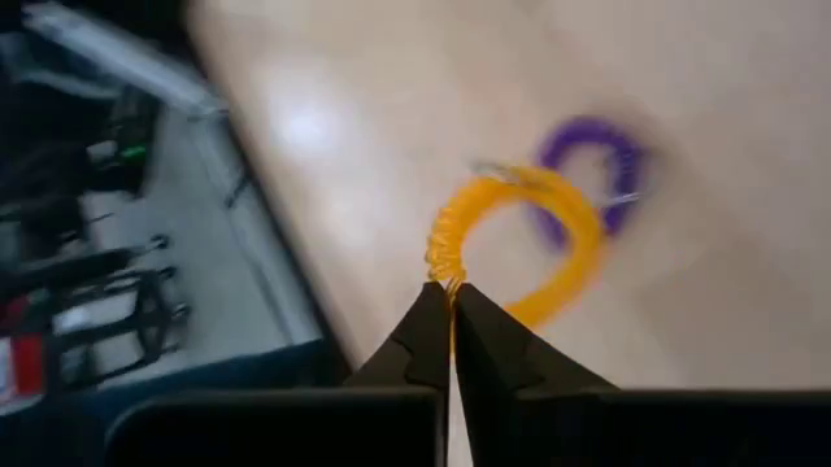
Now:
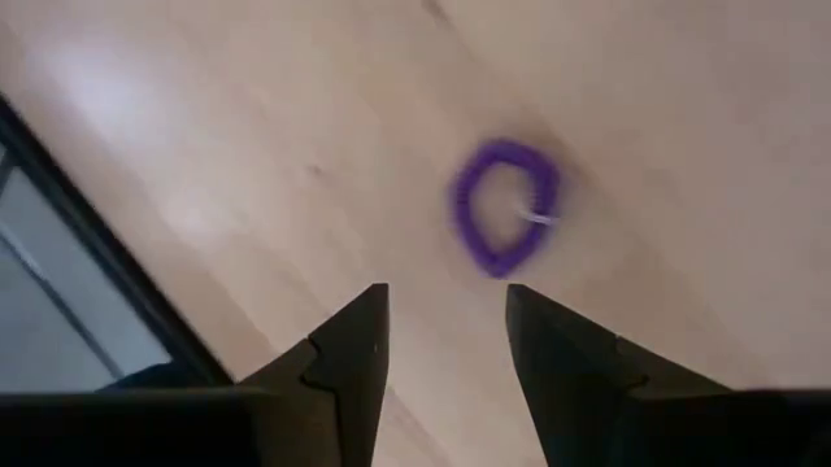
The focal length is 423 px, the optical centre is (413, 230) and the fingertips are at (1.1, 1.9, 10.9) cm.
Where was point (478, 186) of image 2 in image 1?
[561, 164]
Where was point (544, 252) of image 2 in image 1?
[628, 232]
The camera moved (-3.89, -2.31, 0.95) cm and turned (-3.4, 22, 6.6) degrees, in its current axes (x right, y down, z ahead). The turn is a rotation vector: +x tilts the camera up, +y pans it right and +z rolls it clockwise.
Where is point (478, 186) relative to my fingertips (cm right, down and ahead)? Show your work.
Match in image 1: (561, 164)
Lens distortion: small
Without the rotation = (561, 164) rotated by (3.4, -22, -6.6) degrees = (384, 135)
Parallax in x = 384 - 478 = -94 px
Pixels from centre = 384 - 413 = -29 px
Depth = (focal length * move right - pixels from centre * move ahead) / parallax = (423 * (-3.89) - (-29) * 0.95) / (-94) = (-1645.47 - (-27.55)) / (-94) = -1617.92 / (-94) = 17.2 cm
Right of the camera = (x - centre x) * depth / focal length = (478 - 413) * 17.2 / 423 = 2.6 cm
Down from the camera = (y - centre y) * depth / focal length = (186 - 230) * 17.2 / 423 = -1.8 cm
From the fingertips = (right, down, depth) - fingertips = (2.6, -1.8, 17.2) - (1.1, 1.9, 10.9) = (1.5, -3.7, 6.3) cm
Between the fingers? no
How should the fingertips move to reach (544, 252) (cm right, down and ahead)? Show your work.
Match in image 1: (628, 232)
Lens distortion: small
Without the rotation = (628, 232) rotated by (3.4, -22, -6.6) degrees = (448, 194)
Parallax in x = 448 - 544 = -96 px
Pixels from centre = 448 - 413 = 35 px
Depth = (focal length * move right - pixels from centre * move ahead) / parallax = (423 * (-3.89) - 35 * 0.95) / (-96) = (-1645.47 - 33.25) / (-96) = -1678.72 / (-96) = 17.5 cm
Right of the camera = (x - centre x) * depth / focal length = (544 - 413) * 17.5 / 423 = 5.4 cm
Down from the camera = (y - centre y) * depth / focal length = (252 - 230) * 17.5 / 423 = 0.9 cm
From the fingertips = (right, down, depth) - fingertips = (5.4, 0.9, 17.5) - (1.1, 1.9, 10.9) = (4.3, -1.0, 6.6) cm
Between the fingers? no
